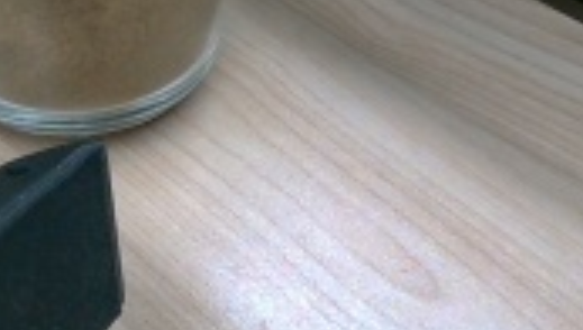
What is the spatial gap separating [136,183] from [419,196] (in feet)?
0.183

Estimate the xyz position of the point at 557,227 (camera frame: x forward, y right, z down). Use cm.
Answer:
(14.8, 5.6, 1.3)

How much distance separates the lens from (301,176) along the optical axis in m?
0.151

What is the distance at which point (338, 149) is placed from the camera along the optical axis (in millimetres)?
158

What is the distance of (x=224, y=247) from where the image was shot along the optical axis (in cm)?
13.7

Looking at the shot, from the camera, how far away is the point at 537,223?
14.8 cm

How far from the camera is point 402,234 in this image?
0.471 ft

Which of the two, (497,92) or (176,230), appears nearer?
(176,230)

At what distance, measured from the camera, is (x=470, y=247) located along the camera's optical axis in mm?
142

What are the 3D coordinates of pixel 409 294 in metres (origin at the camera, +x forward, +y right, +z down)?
(0.134, 0.022, 0.024)

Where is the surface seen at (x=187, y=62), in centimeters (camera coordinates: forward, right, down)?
(15.2, -2.1, -2.1)

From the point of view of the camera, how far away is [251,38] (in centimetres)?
18.1

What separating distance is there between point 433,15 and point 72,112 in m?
0.102

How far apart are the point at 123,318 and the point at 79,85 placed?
0.042 meters

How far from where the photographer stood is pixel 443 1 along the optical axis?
0.667ft

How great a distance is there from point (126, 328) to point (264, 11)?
94 millimetres

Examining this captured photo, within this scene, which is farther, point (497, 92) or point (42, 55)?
point (497, 92)

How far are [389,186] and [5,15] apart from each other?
0.077 m

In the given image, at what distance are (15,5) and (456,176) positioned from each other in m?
0.091

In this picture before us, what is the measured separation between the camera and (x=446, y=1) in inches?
8.02
